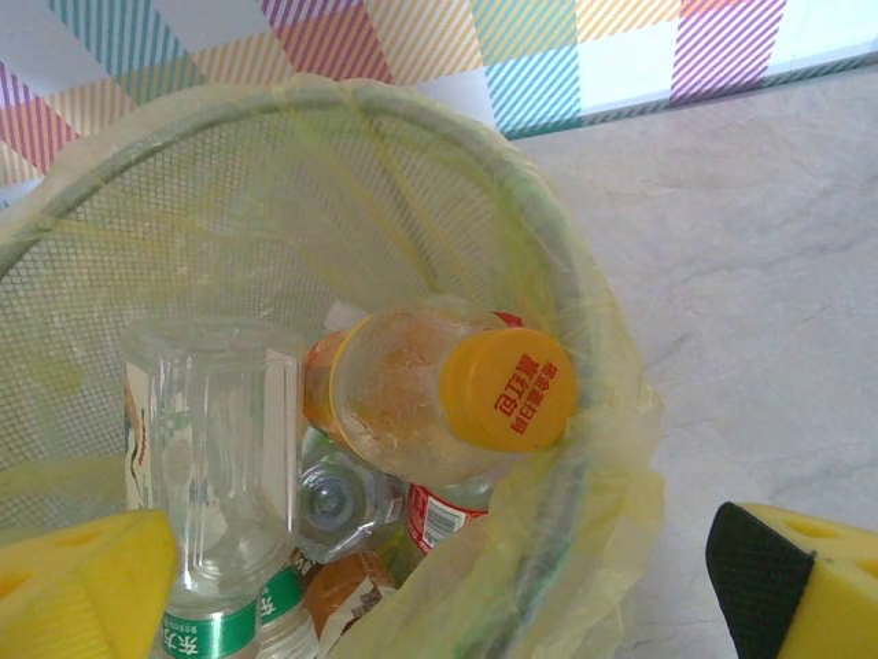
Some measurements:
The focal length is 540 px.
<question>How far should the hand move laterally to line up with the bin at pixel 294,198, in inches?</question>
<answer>left by 2.8 in</answer>
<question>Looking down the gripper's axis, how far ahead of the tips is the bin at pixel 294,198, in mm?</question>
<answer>205 mm</answer>
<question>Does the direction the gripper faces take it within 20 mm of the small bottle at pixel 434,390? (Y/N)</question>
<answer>Y</answer>
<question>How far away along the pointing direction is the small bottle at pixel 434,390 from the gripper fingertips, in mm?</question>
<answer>60 mm</answer>
